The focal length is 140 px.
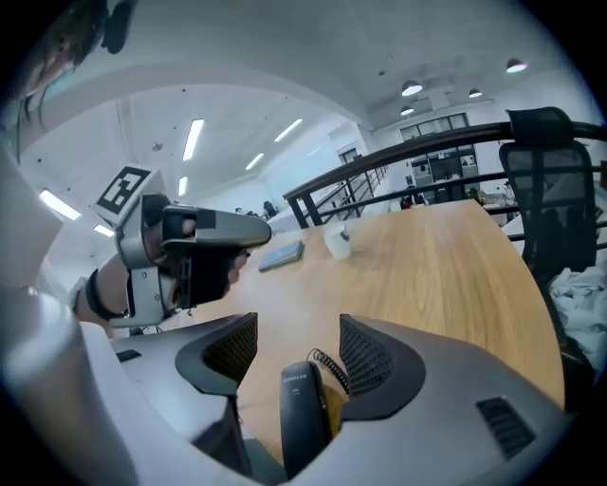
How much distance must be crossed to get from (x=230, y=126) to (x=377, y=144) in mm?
5182

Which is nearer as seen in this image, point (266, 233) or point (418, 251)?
point (266, 233)

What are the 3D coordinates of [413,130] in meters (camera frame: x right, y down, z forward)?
(4.250, -4.341, 3.804)

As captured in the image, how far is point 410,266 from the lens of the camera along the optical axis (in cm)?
28.3

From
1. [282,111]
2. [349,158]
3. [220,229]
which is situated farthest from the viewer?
[349,158]

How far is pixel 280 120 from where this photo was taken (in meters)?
3.52

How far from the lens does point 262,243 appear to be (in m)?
0.15

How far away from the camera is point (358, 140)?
376.4 cm

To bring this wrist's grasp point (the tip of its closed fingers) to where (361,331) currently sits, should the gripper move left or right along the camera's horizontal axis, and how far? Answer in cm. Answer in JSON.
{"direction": "right", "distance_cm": 3.8}

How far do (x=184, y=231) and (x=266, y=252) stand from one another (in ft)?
2.51

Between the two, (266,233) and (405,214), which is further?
(405,214)

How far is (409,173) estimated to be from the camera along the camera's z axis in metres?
4.63

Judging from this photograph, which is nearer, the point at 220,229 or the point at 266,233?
the point at 220,229

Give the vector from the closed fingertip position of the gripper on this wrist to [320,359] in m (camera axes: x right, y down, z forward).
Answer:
(0.037, 0.144, 0.098)

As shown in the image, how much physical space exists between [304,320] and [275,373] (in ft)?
0.41

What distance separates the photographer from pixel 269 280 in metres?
0.54

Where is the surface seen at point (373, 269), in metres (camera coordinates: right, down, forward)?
(0.180, 0.065, 0.339)

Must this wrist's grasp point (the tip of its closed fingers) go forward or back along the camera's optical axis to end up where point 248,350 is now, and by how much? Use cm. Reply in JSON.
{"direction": "back", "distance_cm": 3.0}

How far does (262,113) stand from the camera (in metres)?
2.96

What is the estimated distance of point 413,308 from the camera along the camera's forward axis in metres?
0.20

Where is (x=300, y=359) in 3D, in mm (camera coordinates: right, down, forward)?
(-4, 212, 220)

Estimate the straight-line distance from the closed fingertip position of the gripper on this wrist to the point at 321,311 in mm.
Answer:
224

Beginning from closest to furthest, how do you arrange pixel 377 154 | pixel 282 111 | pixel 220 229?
1. pixel 220 229
2. pixel 377 154
3. pixel 282 111

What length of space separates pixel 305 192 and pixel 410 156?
2.116 feet

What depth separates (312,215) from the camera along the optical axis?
1.03 meters

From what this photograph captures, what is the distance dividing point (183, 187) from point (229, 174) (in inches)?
78.82

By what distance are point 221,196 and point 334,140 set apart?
14.826ft
